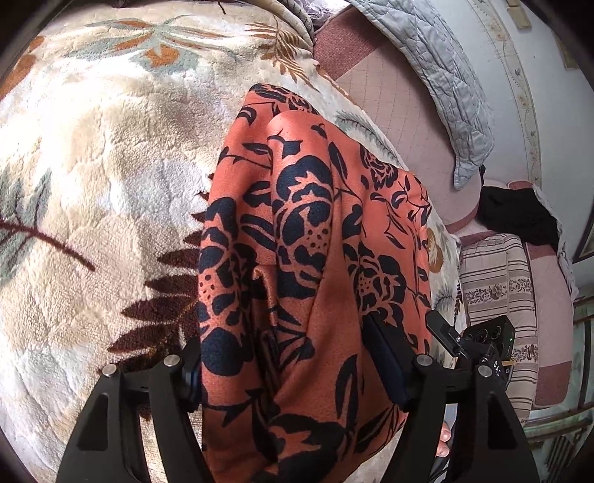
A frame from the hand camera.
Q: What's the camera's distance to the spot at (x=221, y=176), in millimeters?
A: Estimated at 101 millimeters.
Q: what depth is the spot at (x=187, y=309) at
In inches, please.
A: Depth: 4.0 inches.
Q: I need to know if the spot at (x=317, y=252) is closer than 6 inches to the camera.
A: Yep
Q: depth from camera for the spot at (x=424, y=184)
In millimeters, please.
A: It's about 556 millimeters away.
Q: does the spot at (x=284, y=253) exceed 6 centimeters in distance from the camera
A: Yep
